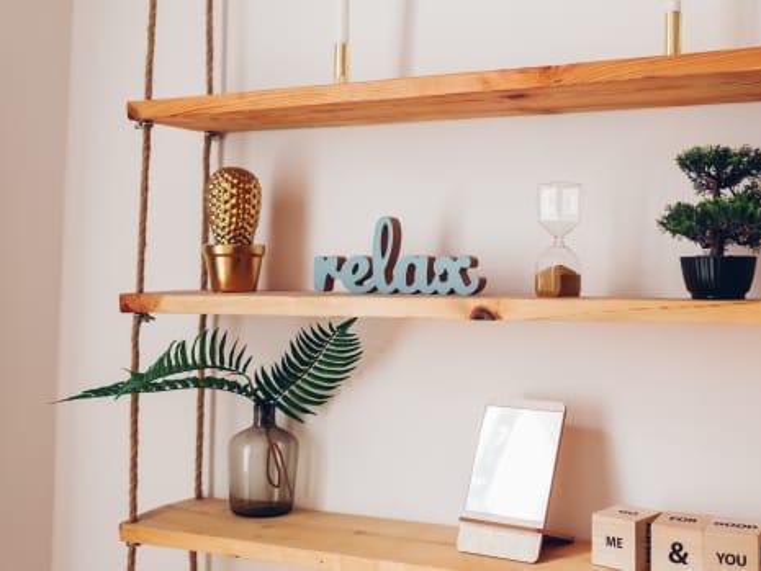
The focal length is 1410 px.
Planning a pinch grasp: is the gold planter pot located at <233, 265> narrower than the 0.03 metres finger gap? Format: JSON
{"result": false}

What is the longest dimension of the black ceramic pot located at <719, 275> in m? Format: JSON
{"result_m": 0.07}

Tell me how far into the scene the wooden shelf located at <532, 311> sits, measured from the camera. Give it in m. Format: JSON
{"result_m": 1.55}

